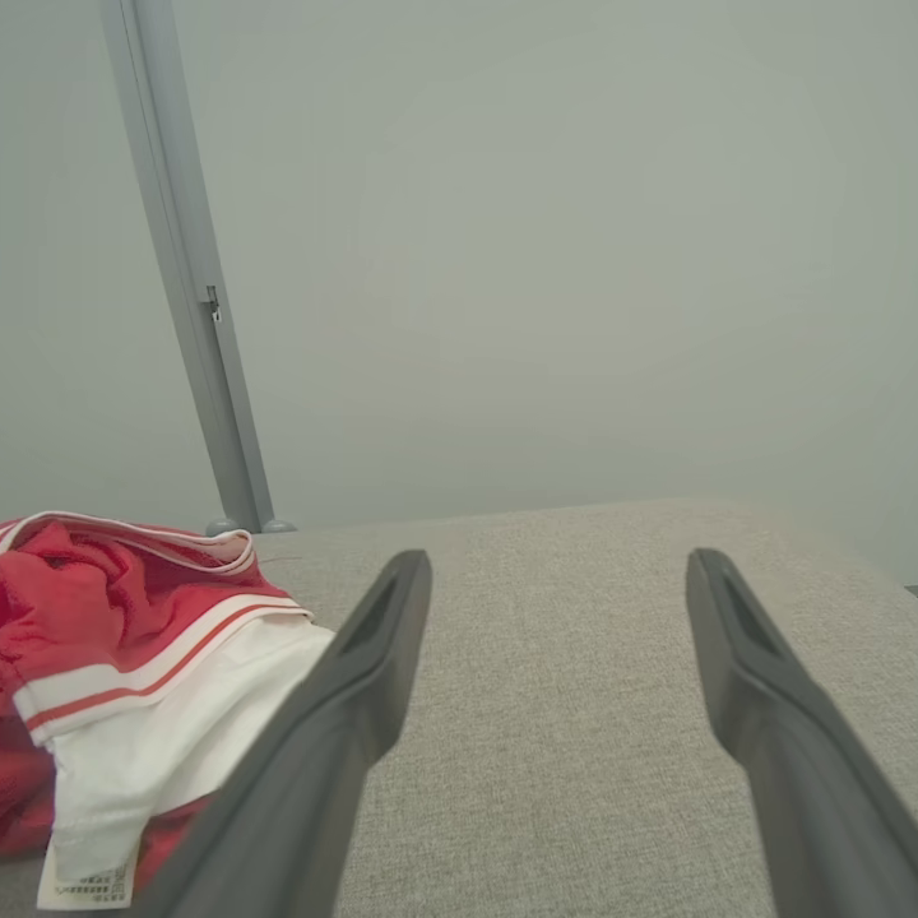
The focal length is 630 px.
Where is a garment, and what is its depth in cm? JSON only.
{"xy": [10, 664], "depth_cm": 18.2}
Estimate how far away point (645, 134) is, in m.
0.607
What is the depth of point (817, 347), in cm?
71.6
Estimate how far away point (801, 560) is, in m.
0.411
